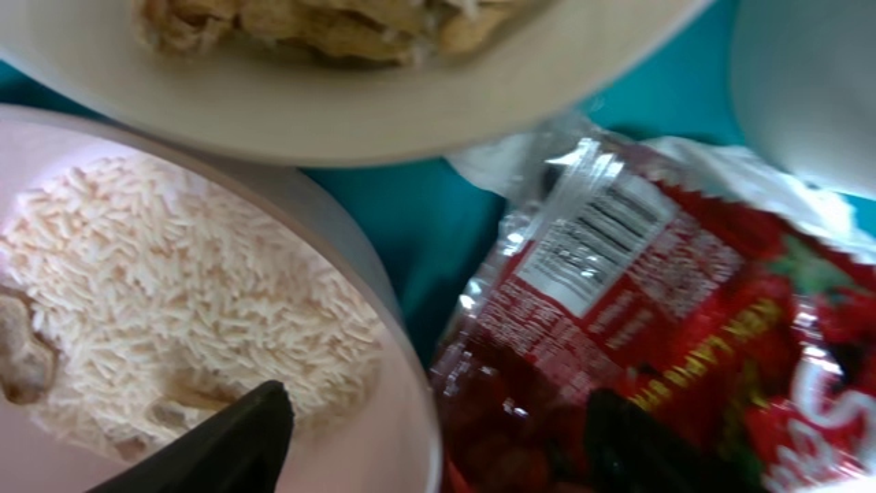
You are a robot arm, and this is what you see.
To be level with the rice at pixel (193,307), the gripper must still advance 17mm.
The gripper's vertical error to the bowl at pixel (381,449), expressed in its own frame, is 23mm down.
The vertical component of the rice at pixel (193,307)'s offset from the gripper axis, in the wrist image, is 13mm up.
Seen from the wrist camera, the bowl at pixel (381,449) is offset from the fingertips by 14mm to the left.
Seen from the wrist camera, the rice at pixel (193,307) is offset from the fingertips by 58mm to the left.
